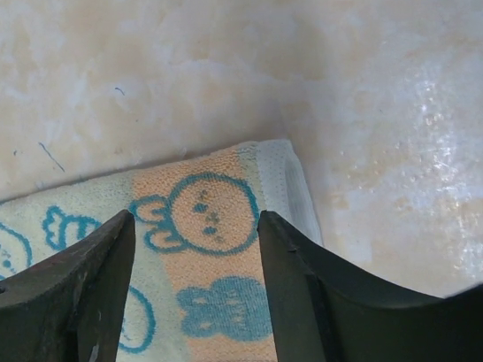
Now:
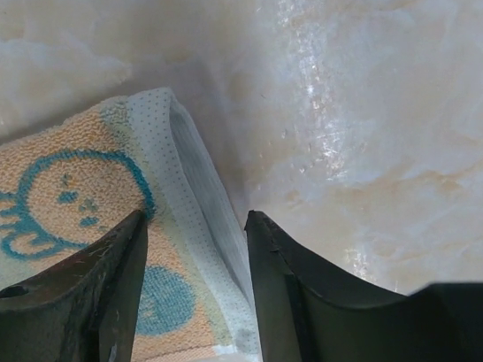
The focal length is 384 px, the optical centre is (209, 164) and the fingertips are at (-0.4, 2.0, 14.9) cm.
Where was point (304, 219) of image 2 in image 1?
[412, 226]
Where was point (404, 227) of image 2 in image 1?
out of view
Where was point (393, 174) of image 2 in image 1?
out of view
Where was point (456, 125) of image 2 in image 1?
out of view
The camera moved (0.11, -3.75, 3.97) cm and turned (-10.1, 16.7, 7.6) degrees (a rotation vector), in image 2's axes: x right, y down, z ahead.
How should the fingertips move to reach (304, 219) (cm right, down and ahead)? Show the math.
Same point in image 1: (412, 226)
Lens distortion: small
With the camera's turn undone = (412, 226) rotated by (10.1, -16.7, -7.6) degrees = (285, 137)
Shift in y = 137 - 219 = -82 px
Pixels from centre = 137 - 164 = -27 px
Depth = (focal length * move down - pixels from centre * move ahead) / shift = (384 * (-3.75) - (-27) * 3.97) / (-82) = (-1440 - (-107.19)) / (-82) = -1332.81 / (-82) = 16.3 cm
Right of the camera = (x - centre x) * depth / focal length = (304 - 209) * 16.3 / 384 = 4.0 cm
Down from the camera = (y - centre y) * depth / focal length = (219 - 164) * 16.3 / 384 = 2.3 cm
Offset = (right, down, depth) - fingertips = (4.0, 2.3, 16.3) - (-0.4, 2.0, 14.9) = (4.4, 0.3, 1.4) cm
Is that point where the fingertips would close? maybe
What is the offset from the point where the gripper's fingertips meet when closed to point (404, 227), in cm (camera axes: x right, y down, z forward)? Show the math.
Same point in image 1: out of view, so can't triangulate
Depth by eye: about 16.5 cm
Right of the camera = (x - centre x) * depth / focal length = (404 - 209) * 16.5 / 384 = 8.4 cm
Down from the camera = (y - centre y) * depth / focal length = (227 - 164) * 16.5 / 384 = 2.7 cm
Offset = (right, down, depth) - fingertips = (8.4, 2.7, 16.5) - (-0.4, 2.0, 14.9) = (8.8, 0.7, 1.6) cm
Is that point where the fingertips would close? no
